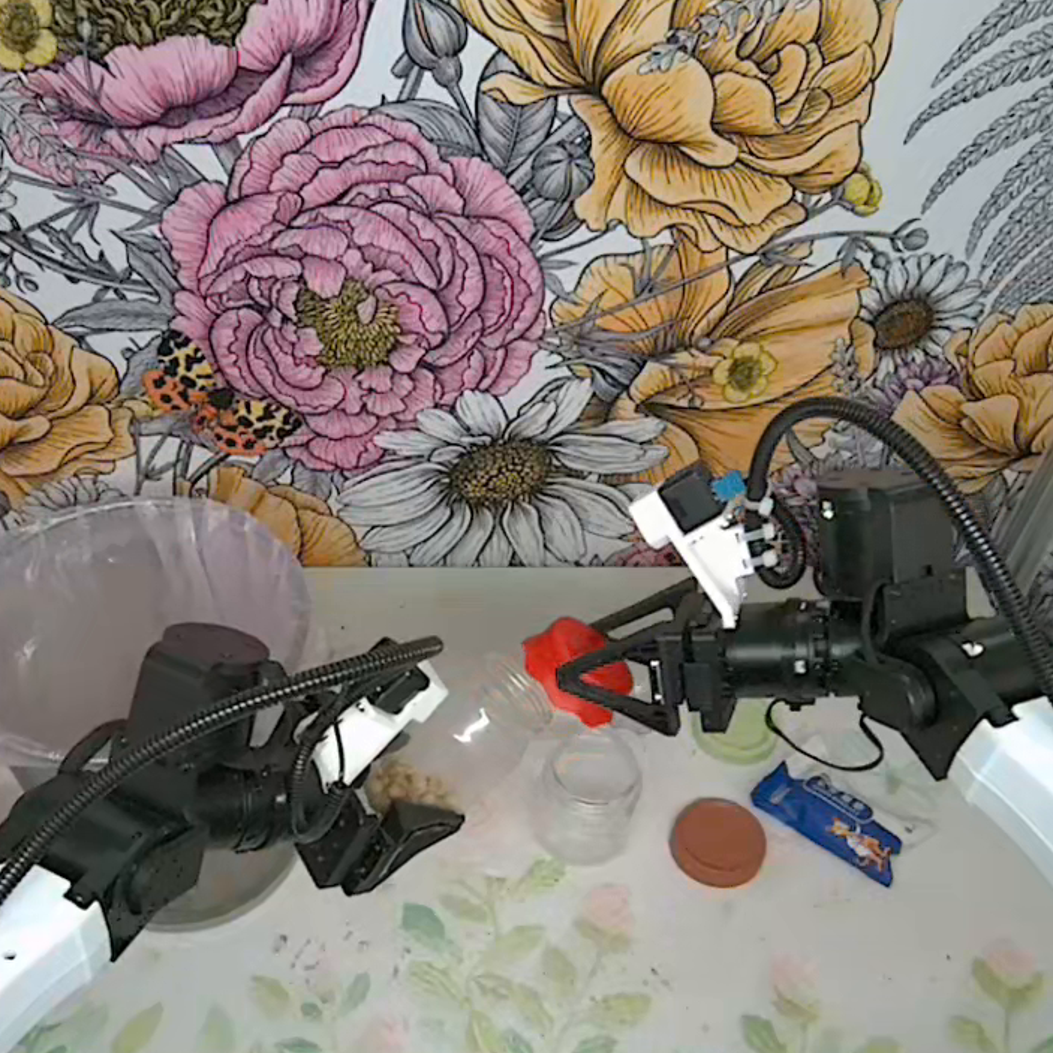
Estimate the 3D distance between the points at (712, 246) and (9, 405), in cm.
67.3
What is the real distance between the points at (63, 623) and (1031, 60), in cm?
86.3
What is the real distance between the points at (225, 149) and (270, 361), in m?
0.196
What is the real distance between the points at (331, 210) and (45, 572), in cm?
38.7
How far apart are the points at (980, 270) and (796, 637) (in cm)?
57.1
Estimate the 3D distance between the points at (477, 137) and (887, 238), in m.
0.371
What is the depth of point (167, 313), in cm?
102.8
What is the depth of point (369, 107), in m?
0.897
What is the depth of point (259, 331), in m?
1.046
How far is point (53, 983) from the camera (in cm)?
51.4
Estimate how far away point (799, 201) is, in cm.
95.6
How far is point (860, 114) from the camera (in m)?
0.905
